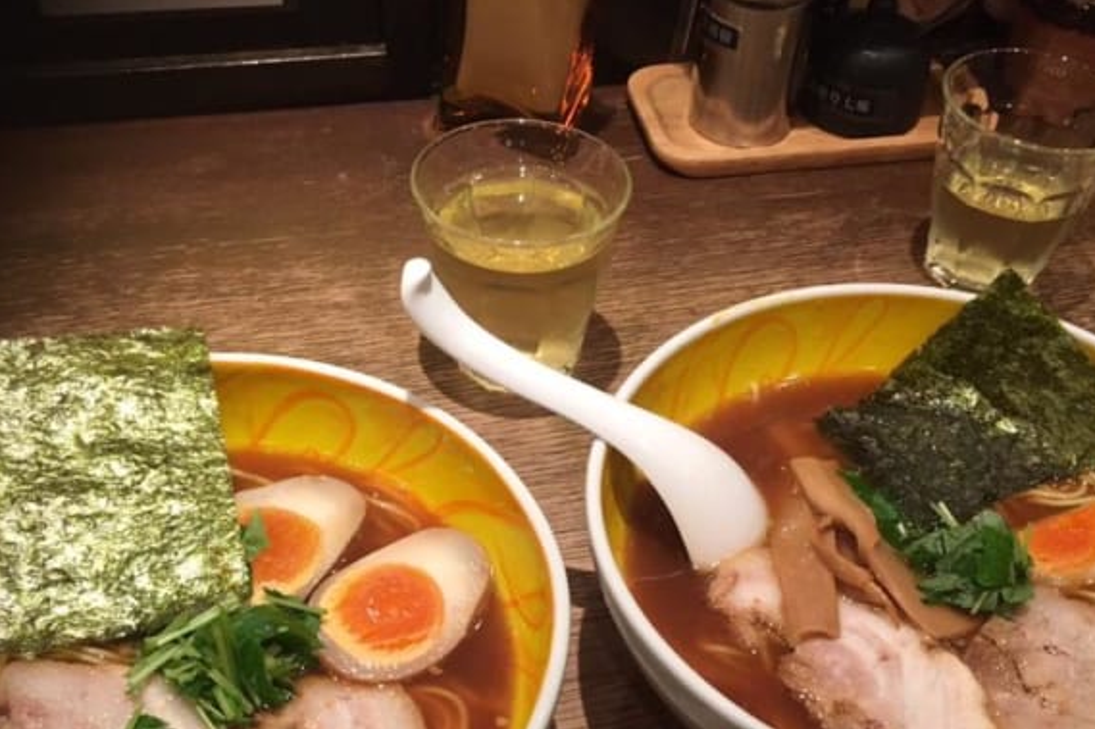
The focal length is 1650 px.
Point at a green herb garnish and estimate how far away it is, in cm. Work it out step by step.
Location: (233, 658)
Edges: (129, 685), (318, 637)
Span in the image = √((318 - 129)² + (685 - 637)²) = 195 px
True span ≈ 5.6 cm
Depth = focal length · true span / span in the image = 1650 · 5.6 / 195 = 47.4 cm
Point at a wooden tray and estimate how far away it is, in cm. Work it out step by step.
Location: (786, 154)
Edges: (639, 120), (928, 154)
Span in the image = √((928 - 639)² + (154 - 120)²) = 291 px
True span ≈ 13.1 cm
Depth = focal length · true span / span in the image = 1650 · 13.1 / 291 = 74.3 cm
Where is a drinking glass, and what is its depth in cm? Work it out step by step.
Location: (522, 227)
Edges: (493, 120), (562, 370)
Span in the image = √((562 - 493)² + (370 - 120)²) = 259 px
True span ≈ 9.7 cm
Depth = focal length · true span / span in the image = 1650 · 9.7 / 259 = 61.8 cm
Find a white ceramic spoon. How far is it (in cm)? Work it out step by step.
Location: (618, 424)
Edges: (403, 281), (764, 535)
Span in the image = √((764 - 403)² + (535 - 281)²) = 441 px
True span ≈ 13.9 cm
Depth = focal length · true span / span in the image = 1650 · 13.9 / 441 = 52.0 cm
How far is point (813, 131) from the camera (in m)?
0.752
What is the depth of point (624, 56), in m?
0.778
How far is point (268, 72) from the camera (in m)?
0.721
